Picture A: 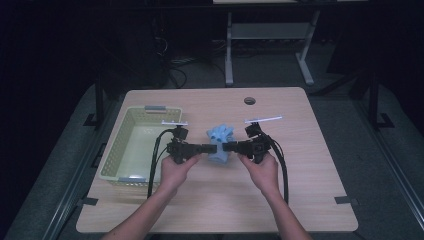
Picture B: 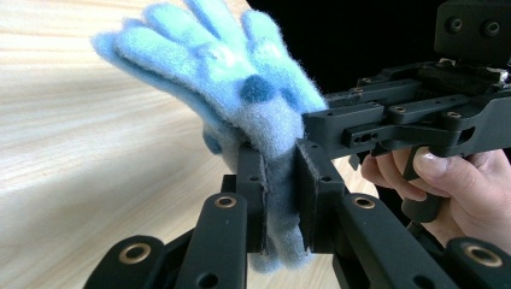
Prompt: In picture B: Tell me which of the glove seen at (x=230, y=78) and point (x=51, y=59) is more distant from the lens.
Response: Farther: point (x=51, y=59)

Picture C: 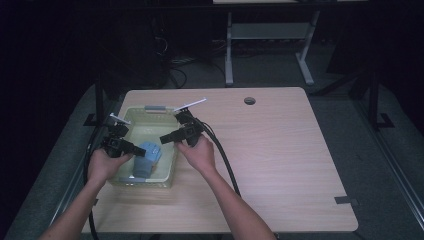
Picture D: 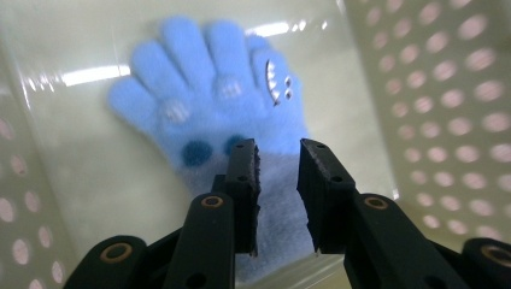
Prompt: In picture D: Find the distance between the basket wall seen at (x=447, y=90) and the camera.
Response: Around 135 mm.

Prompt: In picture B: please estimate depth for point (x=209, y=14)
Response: Close to 107 mm.

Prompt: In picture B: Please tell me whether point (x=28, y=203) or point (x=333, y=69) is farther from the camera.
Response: I'd go with point (x=333, y=69).

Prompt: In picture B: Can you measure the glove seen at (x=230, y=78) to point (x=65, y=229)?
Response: About 134 mm, straight-line.

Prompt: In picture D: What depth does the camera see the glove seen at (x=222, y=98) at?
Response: 130 mm from the camera.

